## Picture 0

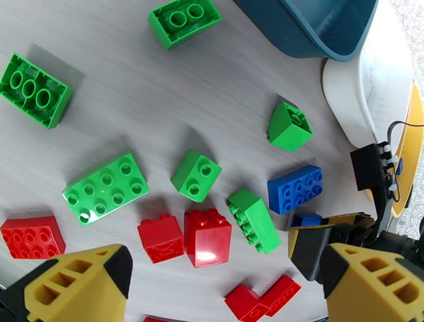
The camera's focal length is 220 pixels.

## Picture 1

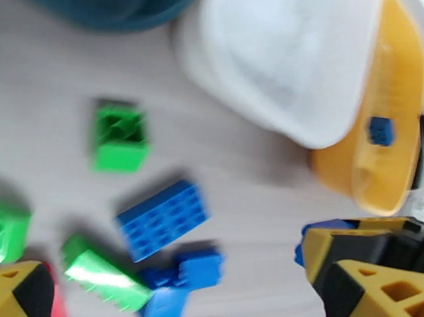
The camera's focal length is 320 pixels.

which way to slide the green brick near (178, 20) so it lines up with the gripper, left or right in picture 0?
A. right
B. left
A

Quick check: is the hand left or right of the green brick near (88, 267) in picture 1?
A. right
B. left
A

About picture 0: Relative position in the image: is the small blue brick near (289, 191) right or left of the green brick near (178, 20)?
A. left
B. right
B

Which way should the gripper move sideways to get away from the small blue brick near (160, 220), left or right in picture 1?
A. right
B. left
A

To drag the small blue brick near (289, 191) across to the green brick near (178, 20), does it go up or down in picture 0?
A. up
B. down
A

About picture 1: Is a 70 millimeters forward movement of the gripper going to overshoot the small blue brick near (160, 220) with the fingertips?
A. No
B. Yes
A

